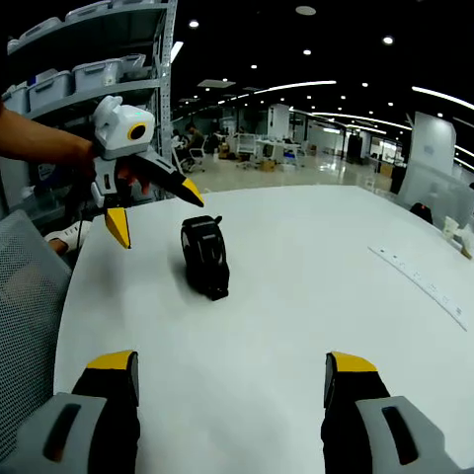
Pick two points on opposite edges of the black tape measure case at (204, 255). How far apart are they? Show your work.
Actual size ≈ 10.8 cm
Edges: (199, 217), (211, 299)
Size in pixels = sqrt((211 - 199)^2 + (299 - 217)^2) = 83 px
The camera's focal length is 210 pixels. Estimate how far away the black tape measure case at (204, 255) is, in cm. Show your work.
Depth = focal length * actual size / size in pixels = 210 * 10.8 / 83 = 27.3 cm
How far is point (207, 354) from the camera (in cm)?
19.9
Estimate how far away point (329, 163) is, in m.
4.598
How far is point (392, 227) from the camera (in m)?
0.503
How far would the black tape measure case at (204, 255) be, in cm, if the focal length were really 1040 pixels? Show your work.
Depth = focal length * actual size / size in pixels = 1040 * 10.8 / 83 = 135.3 cm
